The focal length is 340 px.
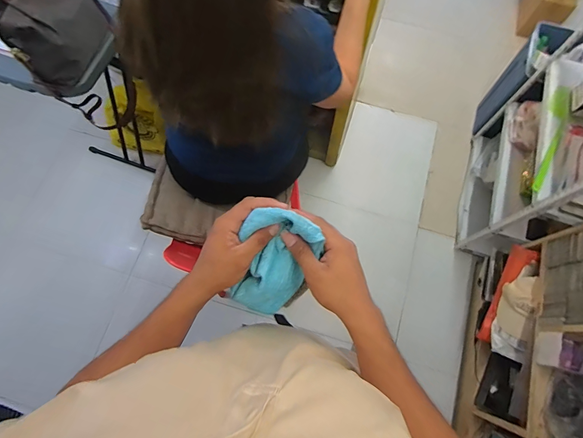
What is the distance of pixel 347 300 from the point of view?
1.354ft

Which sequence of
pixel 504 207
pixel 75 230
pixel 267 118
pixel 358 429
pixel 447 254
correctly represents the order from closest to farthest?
1. pixel 358 429
2. pixel 267 118
3. pixel 504 207
4. pixel 447 254
5. pixel 75 230

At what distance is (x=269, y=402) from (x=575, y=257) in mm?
1086

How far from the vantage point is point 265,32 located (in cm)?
54.8

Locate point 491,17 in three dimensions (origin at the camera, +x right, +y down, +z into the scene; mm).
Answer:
(1093, -1096, 1853)

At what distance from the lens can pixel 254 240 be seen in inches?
16.57

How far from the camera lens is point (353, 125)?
5.545 ft

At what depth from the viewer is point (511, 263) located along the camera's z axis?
3.783 feet

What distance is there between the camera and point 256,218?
1.335 feet

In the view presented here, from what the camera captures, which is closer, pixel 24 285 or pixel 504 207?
pixel 504 207

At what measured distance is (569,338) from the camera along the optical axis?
94.5 centimetres

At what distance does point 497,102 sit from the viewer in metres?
1.471

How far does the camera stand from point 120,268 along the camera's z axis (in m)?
1.812

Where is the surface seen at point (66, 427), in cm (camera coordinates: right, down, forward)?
(-15.4, 14.3, 23.3)

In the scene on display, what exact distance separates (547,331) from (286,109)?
97.4 cm

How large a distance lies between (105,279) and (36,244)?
0.347 metres

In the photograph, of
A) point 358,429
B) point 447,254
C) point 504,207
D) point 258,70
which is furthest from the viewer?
point 447,254

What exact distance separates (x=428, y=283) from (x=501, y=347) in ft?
1.424

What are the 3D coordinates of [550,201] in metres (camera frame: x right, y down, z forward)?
(0.721, -0.050, 0.945)

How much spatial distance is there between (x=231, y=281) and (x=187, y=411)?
195 mm

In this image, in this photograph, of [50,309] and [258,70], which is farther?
[50,309]

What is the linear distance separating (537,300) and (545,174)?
38.9 centimetres

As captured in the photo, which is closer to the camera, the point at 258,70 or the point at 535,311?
the point at 258,70
